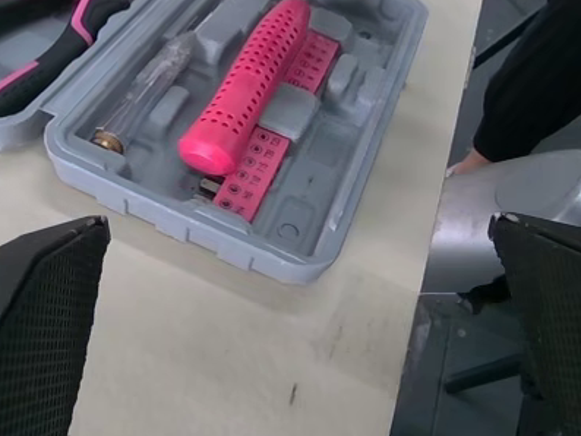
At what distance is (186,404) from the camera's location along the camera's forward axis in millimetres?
184

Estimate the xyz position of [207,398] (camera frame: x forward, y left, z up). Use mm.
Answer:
(186, 27, -58)

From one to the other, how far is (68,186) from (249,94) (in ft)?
0.261

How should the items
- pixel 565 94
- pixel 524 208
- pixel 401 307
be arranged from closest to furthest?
pixel 401 307
pixel 524 208
pixel 565 94

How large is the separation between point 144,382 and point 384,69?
18.4 cm

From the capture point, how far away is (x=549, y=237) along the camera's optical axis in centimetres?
8.8

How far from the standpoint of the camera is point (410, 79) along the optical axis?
30.2cm

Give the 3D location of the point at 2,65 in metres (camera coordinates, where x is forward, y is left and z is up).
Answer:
(0.235, 0.124, 0.066)

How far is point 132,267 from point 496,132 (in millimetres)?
815

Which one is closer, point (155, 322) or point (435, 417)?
point (155, 322)

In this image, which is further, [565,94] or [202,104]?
[565,94]

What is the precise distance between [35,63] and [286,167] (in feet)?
0.371

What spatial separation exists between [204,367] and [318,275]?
0.050 m

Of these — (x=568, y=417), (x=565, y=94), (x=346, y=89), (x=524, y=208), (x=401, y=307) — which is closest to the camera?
(x=568, y=417)

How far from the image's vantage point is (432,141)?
280mm

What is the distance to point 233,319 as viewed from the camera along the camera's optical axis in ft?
0.664

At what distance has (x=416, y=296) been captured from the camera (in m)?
0.227

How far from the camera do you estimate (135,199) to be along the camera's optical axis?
20.0cm

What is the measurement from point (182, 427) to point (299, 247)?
0.245ft

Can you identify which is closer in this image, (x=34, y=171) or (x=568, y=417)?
(x=568, y=417)

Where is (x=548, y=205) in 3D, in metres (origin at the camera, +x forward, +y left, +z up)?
(0.368, -0.162, 0.008)

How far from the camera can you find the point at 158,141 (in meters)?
0.232

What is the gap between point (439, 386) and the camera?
0.953 meters
